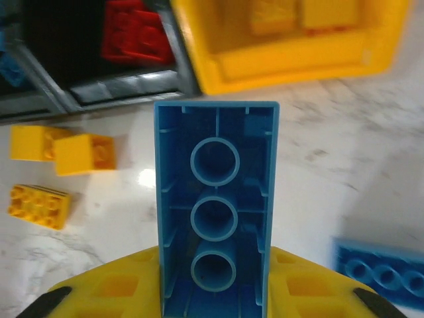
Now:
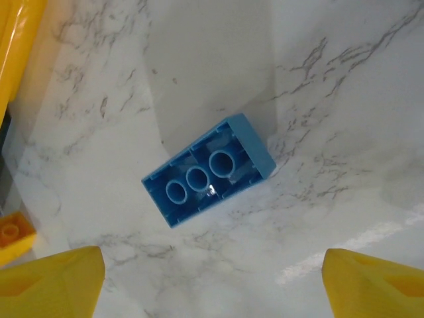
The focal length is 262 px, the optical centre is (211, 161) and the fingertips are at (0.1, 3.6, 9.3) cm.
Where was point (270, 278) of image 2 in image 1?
out of view
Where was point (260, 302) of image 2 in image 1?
out of view
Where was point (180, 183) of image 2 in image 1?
[367, 269]
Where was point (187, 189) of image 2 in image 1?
[368, 274]
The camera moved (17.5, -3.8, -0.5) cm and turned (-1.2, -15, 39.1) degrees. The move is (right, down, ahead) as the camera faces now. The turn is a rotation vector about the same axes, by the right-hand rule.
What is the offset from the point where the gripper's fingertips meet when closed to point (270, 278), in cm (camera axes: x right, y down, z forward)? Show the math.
In image 1: out of view, so can't triangulate
Depth ~ 15.0 cm
Right of the camera = (x - centre x) * depth / focal length = (270 - 211) * 15.0 / 262 = 3.4 cm
Down from the camera = (y - centre y) * depth / focal length = (278 - 161) * 15.0 / 262 = 6.7 cm
Offset = (right, down, depth) - fingertips = (3.4, 6.7, 15.0) - (0.1, 3.6, 9.3) = (3.3, 3.1, 5.7) cm
Between the fingers? no
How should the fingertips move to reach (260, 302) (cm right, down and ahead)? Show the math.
In image 1: out of view, so can't triangulate
Depth ~ 15.9 cm
Right of the camera = (x - centre x) * depth / focal length = (260 - 211) * 15.9 / 262 = 3.0 cm
Down from the camera = (y - centre y) * depth / focal length = (302 - 161) * 15.9 / 262 = 8.6 cm
Offset = (right, down, depth) - fingertips = (3.0, 8.6, 15.9) - (0.1, 3.6, 9.3) = (2.9, 5.0, 6.6) cm
Between the fingers? no
